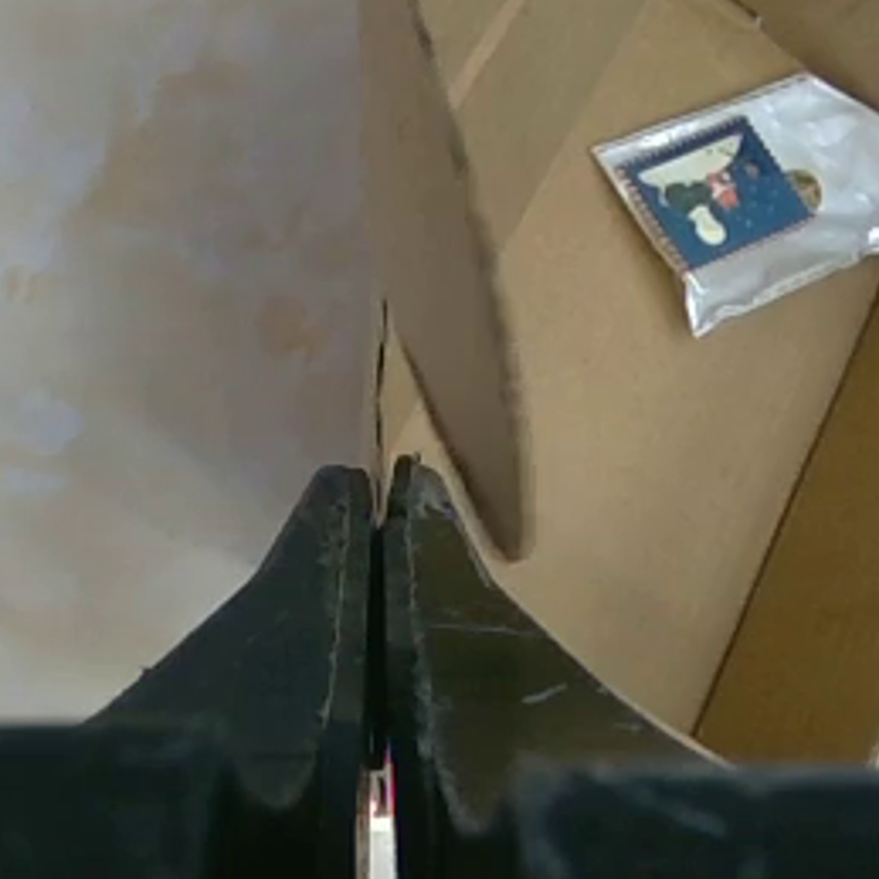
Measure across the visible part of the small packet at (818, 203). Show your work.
True size: about 4.5 cm
Endpoints: (770, 89), (845, 267)
Size in the image = sqrt((845 - 770)^2 + (267 - 89)^2) = 193 px
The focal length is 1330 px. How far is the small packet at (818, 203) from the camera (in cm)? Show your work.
Depth = focal length * true size / size in the image = 1330 * 4.5 / 193 = 31.0 cm
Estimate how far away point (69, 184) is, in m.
0.289
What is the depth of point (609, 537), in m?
0.280
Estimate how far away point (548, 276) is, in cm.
28.5
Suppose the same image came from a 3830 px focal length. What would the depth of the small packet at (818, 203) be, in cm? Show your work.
Depth = focal length * true size / size in the image = 3830 * 4.5 / 193 = 89.3 cm
